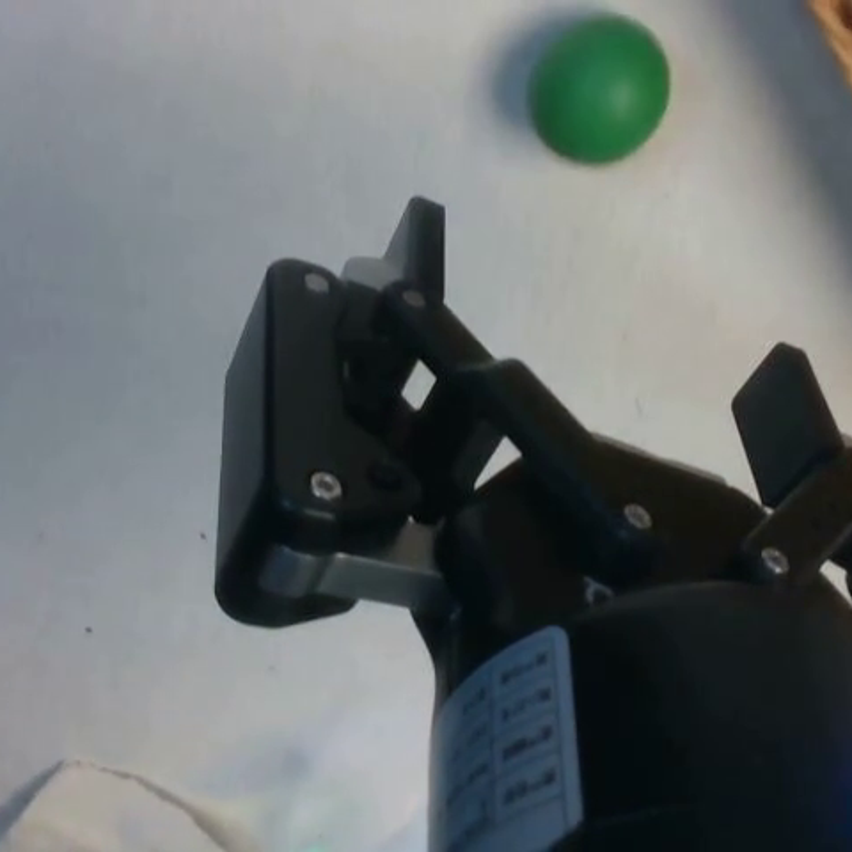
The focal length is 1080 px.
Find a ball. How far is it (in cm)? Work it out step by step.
Position in the image: (600, 86)
Endpoints: (524, 88), (670, 88)
Size in the image = 670 − 524 = 146 px
True size ≈ 4.4 cm
Distance from the camera = focal length × true size ÷ size in the image = 1080 × 4.4 ÷ 146 = 32.5 cm
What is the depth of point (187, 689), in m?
0.541
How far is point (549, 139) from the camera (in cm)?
33.4
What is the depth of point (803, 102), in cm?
36.1
